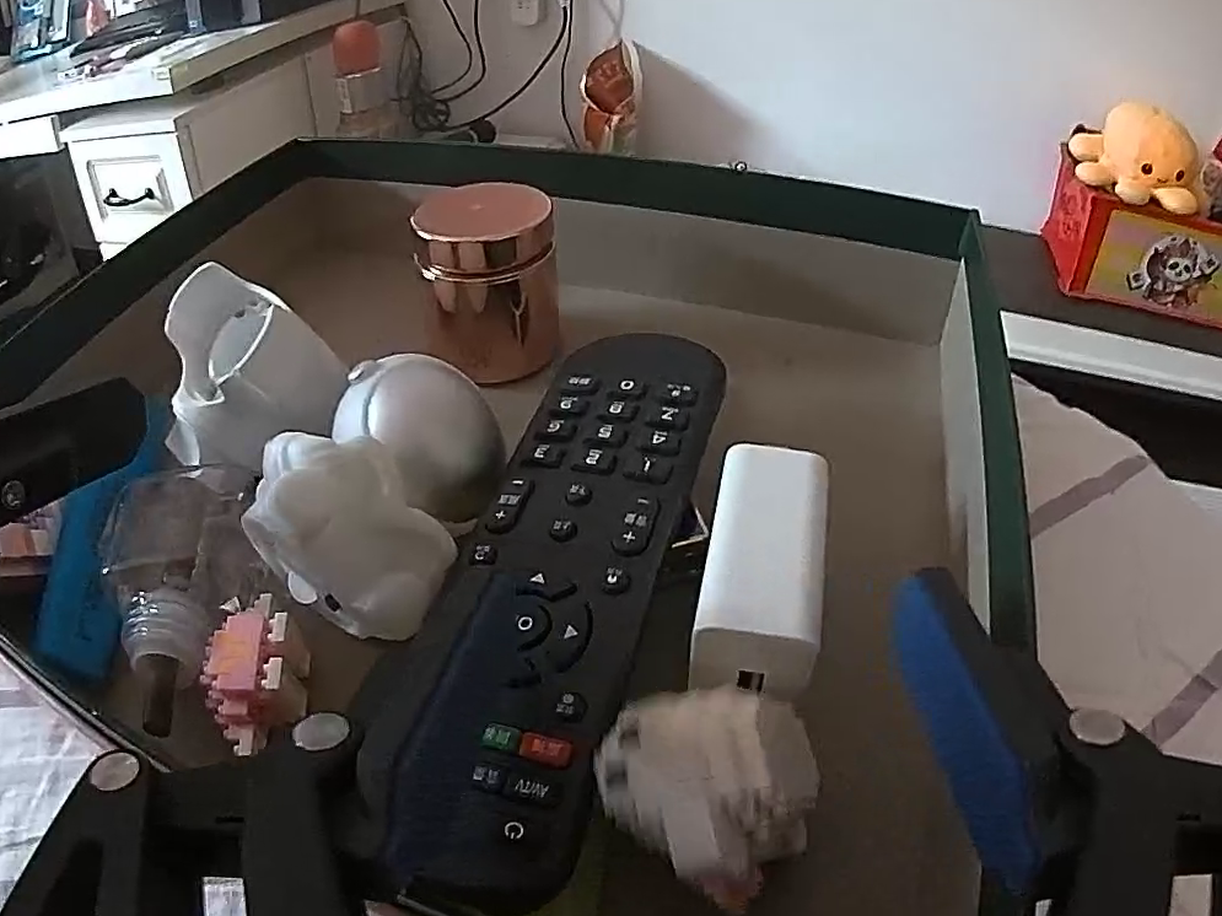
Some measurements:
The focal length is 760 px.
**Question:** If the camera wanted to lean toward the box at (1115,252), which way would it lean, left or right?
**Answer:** right

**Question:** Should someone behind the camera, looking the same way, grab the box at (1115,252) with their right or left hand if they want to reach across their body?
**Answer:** left

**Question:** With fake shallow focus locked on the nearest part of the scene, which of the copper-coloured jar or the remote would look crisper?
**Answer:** the remote

